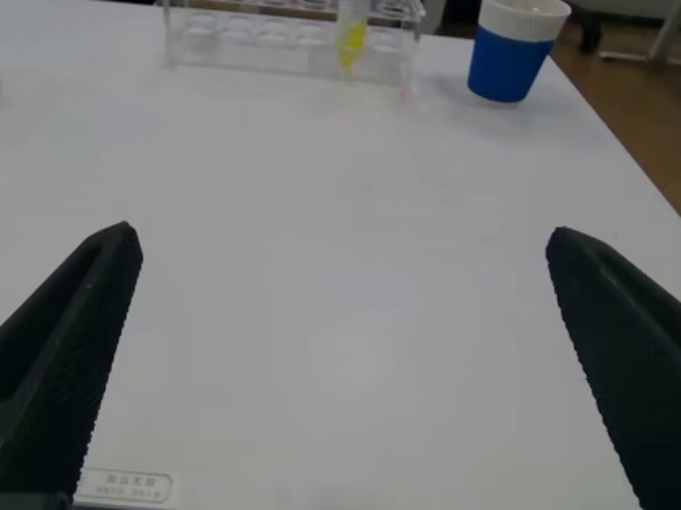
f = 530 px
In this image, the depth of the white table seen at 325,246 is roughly 34.2 cm.
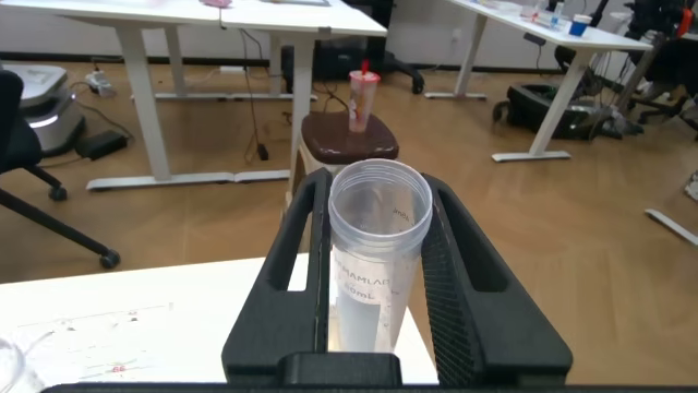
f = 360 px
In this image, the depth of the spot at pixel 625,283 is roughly 141.9 cm.
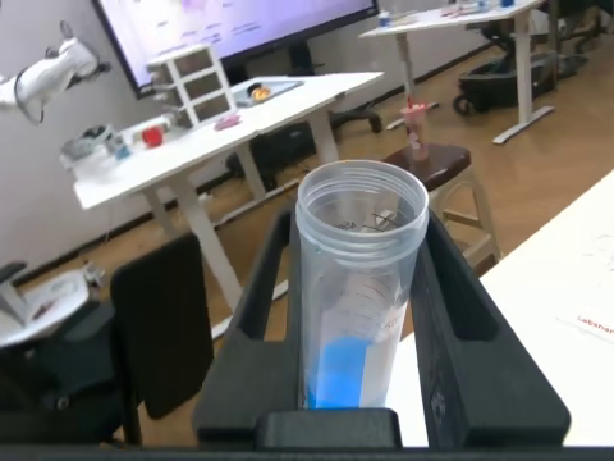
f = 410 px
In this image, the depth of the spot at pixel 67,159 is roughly 190.2 cm.
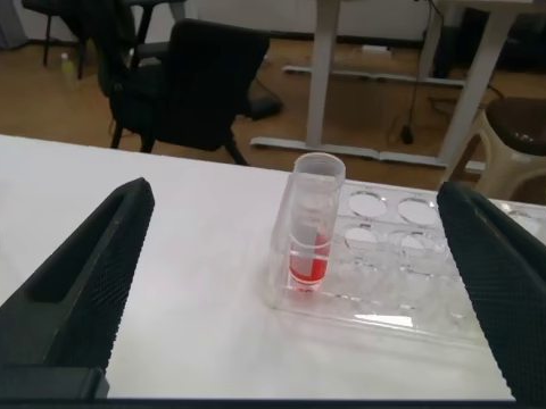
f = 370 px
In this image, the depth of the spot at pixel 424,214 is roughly 28.2 cm.
